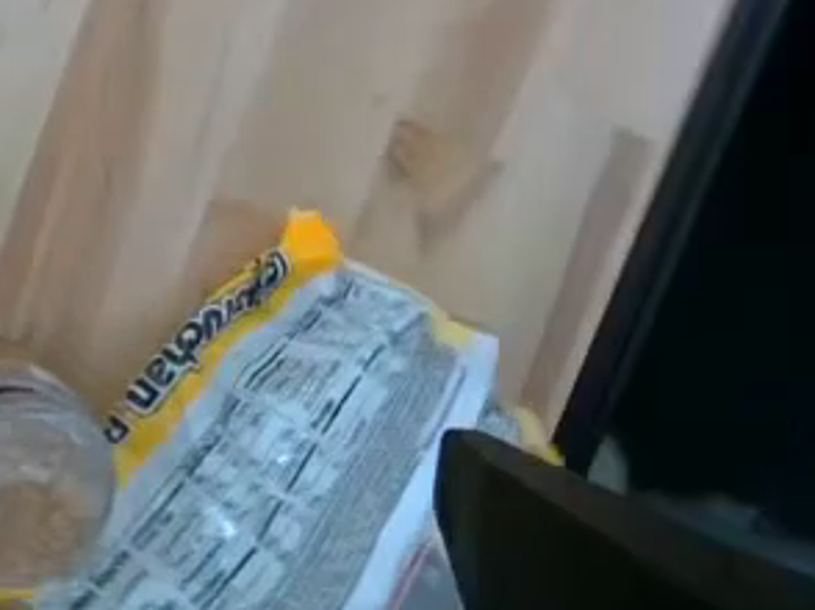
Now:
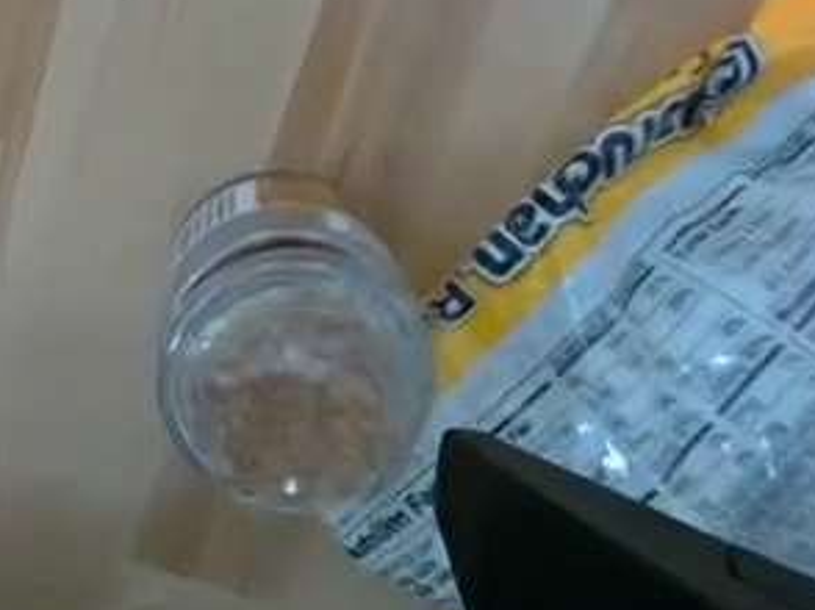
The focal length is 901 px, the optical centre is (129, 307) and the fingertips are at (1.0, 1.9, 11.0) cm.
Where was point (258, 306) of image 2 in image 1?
[0, 433]
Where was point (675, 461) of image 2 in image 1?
[264, 526]
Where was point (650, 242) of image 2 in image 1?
[236, 382]
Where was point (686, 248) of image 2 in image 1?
[257, 385]
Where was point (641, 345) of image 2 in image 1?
[237, 450]
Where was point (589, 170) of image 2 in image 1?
[196, 334]
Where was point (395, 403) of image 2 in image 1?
[93, 501]
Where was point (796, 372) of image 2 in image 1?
[326, 461]
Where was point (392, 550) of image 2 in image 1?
out of view
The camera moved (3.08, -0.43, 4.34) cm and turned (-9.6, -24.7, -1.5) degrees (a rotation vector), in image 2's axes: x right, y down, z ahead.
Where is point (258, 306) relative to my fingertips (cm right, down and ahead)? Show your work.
Match in image 1: (0, 433)
Lens distortion: small
Corrected for the turn = (0, 433) rotated by (9.6, 24.7, 1.5) degrees = (396, 282)
Parallax in x = 396 - 258 = 138 px
Pixels from centre = 396 - 129 = 267 px
Depth = (focal length × move right - pixels from centre × move ahead) / parallax = (901 × 3.08 - 267 × 4.34) / 138 = (2775.08 - 1158.78) / 138 = 1616.3 / 138 = 11.7 cm
Right of the camera = (x - centre x) × depth / focal length = (258 - 129) × 11.7 / 901 = 1.7 cm
Down from the camera = (y - centre y) × depth / focal length = (306 - 307) × 11.7 / 901 = 0.0 cm
Offset = (right, down, depth) - fingertips = (1.7, 0.0, 11.7) - (1.0, 1.9, 11.0) = (0.7, -1.9, 0.7) cm
Would closing now pinch that exact spot? maybe
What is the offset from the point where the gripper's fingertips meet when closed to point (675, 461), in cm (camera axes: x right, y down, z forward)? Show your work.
Match in image 1: (264, 526)
Lens distortion: small
Corrected for the turn = (264, 526) rotated by (9.6, 24.7, 1.5) degrees = (703, 403)
Parallax in y = 403 - 461 = -58 px
Pixels from centre = 403 - 307 = 96 px
Depth = (focal length × move down - pixels from centre × move ahead) / parallax = (901 × (-0.43) - 96 × 4.34) / (-58) = (-387.43 - 416.64) / (-58) = -804.07 / (-58) = 13.9 cm
Right of the camera = (x - centre x) × depth / focal length = (675 - 129) × 13.9 / 901 = 8.4 cm
Down from the camera = (y - centre y) × depth / focal length = (461 - 307) × 13.9 / 901 = 2.4 cm
Offset = (right, down, depth) - fingertips = (8.4, 2.4, 13.9) - (1.0, 1.9, 11.0) = (7.4, 0.5, 2.9) cm
Would closing now pinch that exact spot? no
